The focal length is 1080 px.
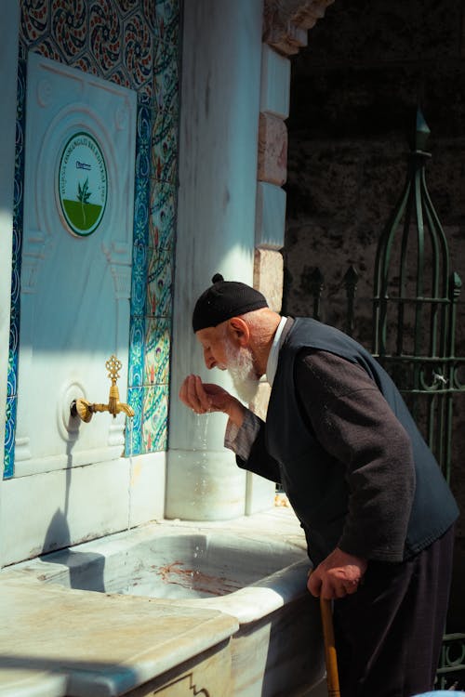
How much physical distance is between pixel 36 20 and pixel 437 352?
374cm

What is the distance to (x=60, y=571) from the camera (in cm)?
364

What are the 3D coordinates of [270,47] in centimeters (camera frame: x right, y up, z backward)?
(17, 133, -479)

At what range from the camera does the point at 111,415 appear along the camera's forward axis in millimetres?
4195

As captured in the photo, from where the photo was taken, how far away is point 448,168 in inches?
270

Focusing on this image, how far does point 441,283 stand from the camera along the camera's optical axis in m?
6.78

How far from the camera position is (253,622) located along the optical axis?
3.29 meters

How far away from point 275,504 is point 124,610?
203 centimetres

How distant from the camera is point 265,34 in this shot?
4766mm

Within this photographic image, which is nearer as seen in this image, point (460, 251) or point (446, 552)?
point (446, 552)

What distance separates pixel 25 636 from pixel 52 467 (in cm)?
107

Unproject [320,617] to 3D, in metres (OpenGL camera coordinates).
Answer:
(0.31, -0.95, -3.80)

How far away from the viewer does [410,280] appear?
22.7 feet

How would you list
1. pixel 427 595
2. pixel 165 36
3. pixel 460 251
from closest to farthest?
pixel 427 595 → pixel 165 36 → pixel 460 251

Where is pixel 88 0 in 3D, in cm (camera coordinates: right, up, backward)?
(-53, 127, -396)

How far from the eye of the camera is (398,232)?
277 inches

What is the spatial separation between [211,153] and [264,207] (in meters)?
0.39

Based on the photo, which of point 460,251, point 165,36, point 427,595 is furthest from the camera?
point 460,251

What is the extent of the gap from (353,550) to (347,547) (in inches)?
0.8

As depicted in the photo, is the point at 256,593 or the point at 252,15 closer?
the point at 256,593

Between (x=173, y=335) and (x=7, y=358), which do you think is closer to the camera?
(x=7, y=358)

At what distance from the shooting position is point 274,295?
4965 millimetres

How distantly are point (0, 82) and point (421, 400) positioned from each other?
14.0ft
